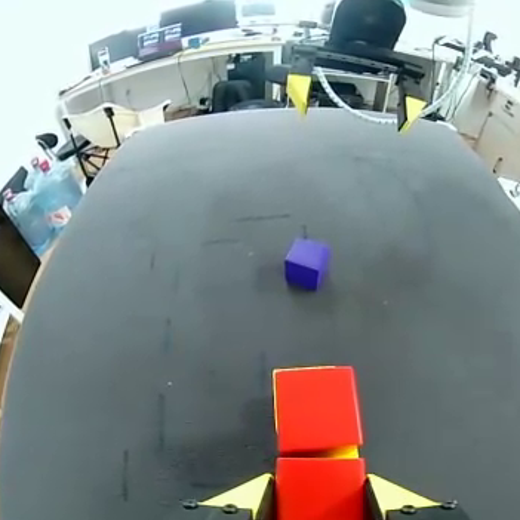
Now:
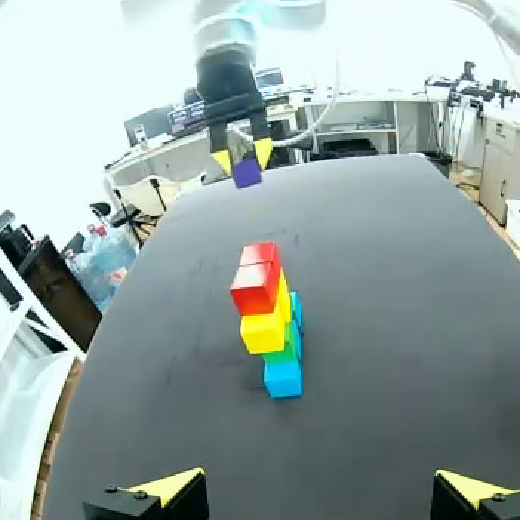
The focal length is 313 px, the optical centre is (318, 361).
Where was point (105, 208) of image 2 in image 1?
[52, 139]
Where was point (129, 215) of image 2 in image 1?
[77, 147]
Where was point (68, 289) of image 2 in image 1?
[4, 236]
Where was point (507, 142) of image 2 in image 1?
[514, 122]
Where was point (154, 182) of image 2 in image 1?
[109, 111]
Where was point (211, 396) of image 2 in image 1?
out of view
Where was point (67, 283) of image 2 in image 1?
[3, 229]
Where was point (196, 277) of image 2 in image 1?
[144, 287]
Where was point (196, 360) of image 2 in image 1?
[161, 466]
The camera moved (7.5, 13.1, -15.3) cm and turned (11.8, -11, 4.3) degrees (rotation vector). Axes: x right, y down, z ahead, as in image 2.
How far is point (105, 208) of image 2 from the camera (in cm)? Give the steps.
Match in image 1: (52, 139)
Lens distortion: too large to triangulate
Depth by eye ~ 167.7 cm
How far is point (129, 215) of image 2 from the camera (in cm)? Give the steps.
Match in image 1: (77, 147)
Lens distortion: too large to triangulate
Depth by eye ~ 178.3 cm
